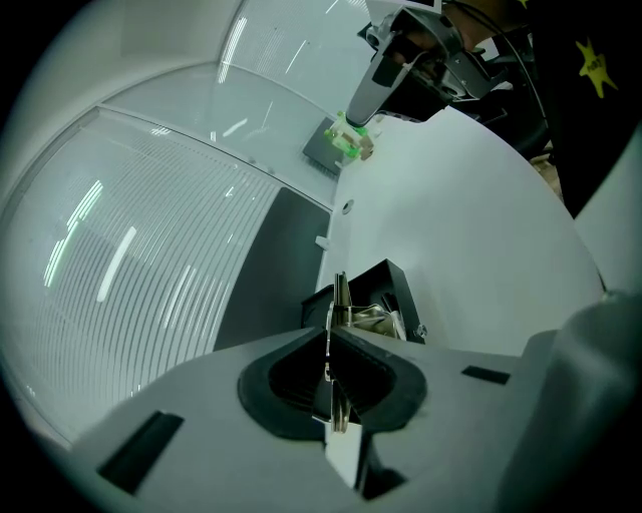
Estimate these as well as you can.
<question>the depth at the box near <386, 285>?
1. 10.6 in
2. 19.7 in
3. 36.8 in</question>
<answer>1. 10.6 in</answer>
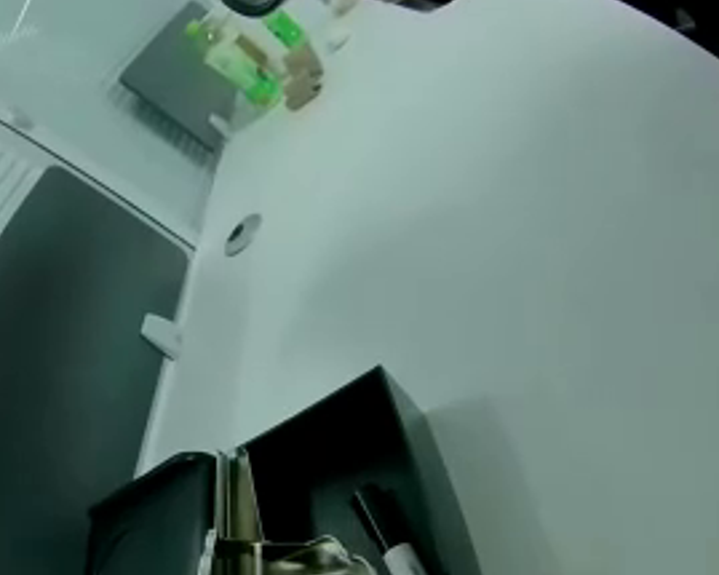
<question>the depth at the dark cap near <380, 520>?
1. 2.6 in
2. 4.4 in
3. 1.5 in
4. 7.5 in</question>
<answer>4. 7.5 in</answer>
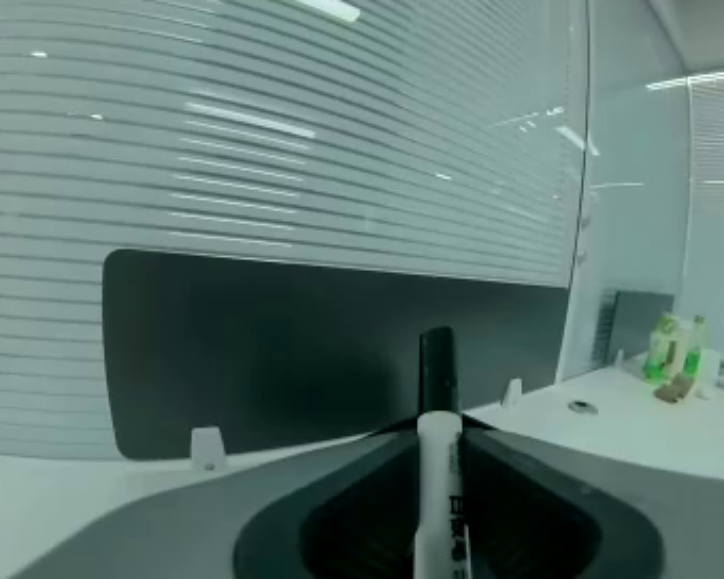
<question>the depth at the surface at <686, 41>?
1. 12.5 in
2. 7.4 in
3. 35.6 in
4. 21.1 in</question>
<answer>3. 35.6 in</answer>
